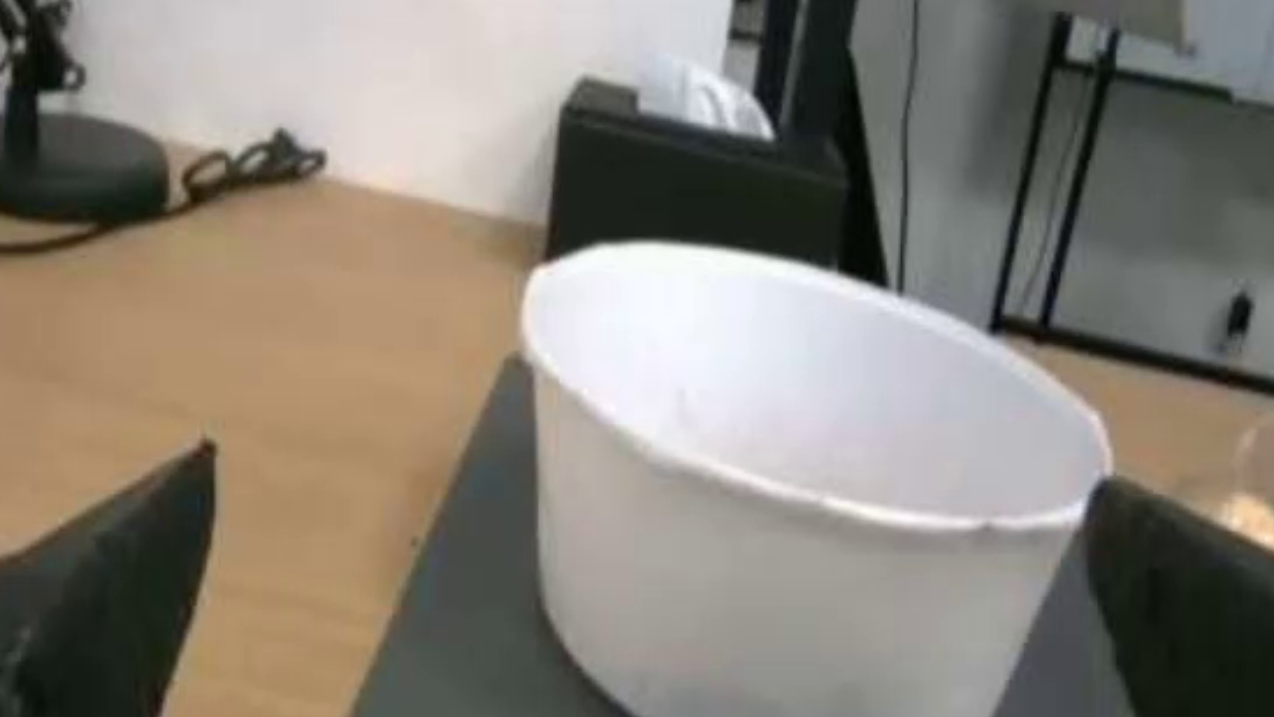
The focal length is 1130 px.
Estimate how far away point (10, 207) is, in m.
0.724
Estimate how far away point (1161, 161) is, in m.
2.863
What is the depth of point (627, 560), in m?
0.385
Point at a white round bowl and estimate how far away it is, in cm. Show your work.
Pixel: (771, 609)
Endpoints: (537, 399), (1028, 630)
Apparent span = √((1028 - 537)² + (630 - 399)²) = 543 px
Actual span ≈ 17.8 cm
Depth = focal length × actual span / apparent span = 1130 × 17.8 / 543 = 37.0 cm
